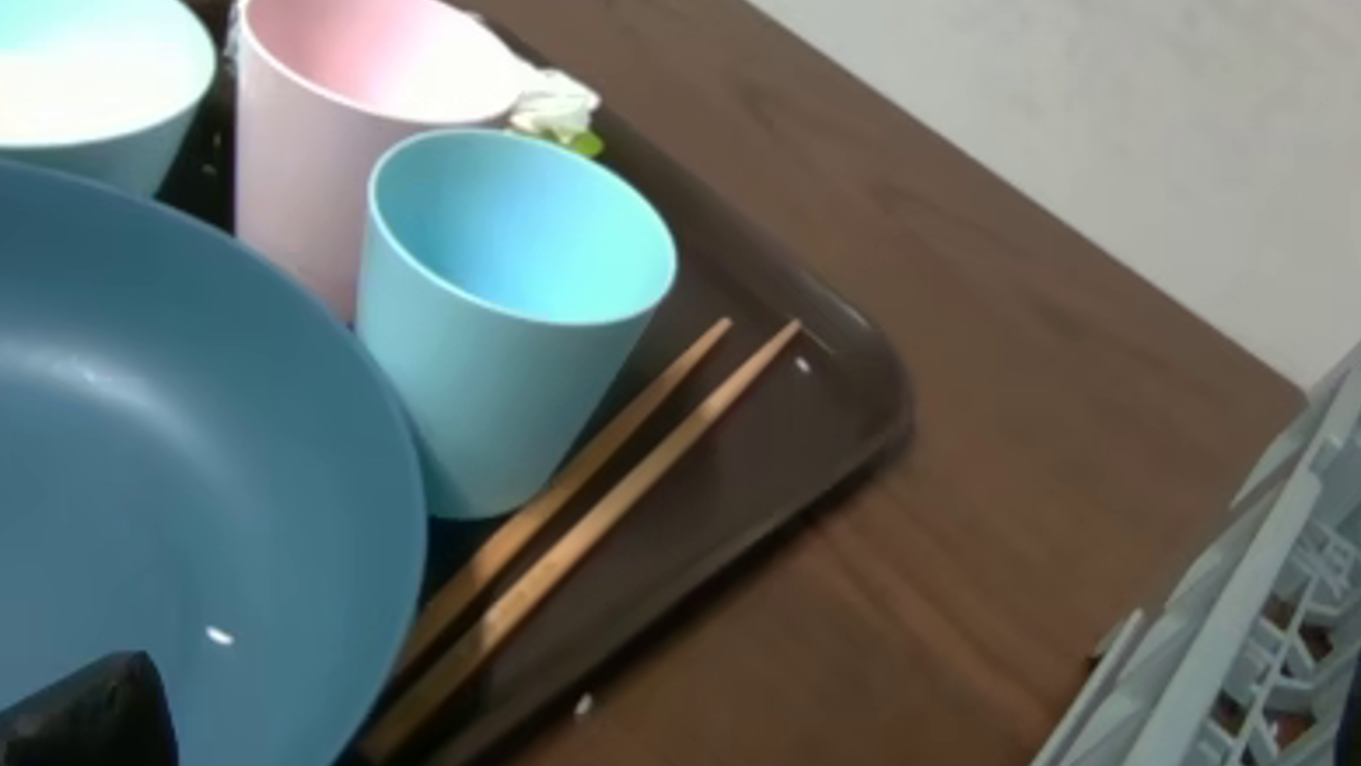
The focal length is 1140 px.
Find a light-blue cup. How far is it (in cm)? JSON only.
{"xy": [519, 260], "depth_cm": 31.4}
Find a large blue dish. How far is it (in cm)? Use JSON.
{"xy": [40, 452], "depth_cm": 26.5}
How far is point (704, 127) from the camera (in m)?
0.548
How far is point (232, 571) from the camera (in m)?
0.259
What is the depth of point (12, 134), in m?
0.334
